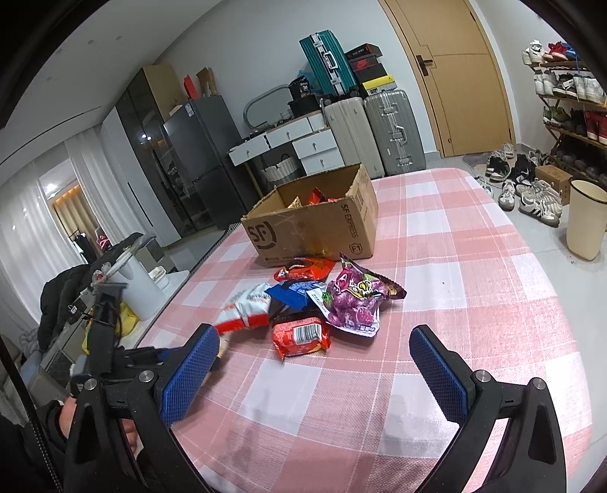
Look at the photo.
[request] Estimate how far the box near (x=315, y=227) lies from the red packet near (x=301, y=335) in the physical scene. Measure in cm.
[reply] About 18.6 centimetres, straight-line.
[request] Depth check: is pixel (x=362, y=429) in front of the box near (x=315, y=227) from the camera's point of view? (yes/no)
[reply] Yes.
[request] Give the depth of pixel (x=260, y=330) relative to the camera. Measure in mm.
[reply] 337 millimetres from the camera.
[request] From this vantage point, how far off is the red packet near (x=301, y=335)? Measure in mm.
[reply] Looks like 268 millimetres.
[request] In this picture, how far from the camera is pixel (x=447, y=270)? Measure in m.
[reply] Maybe 0.292 metres.
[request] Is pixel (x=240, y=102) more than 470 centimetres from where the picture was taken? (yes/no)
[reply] No.
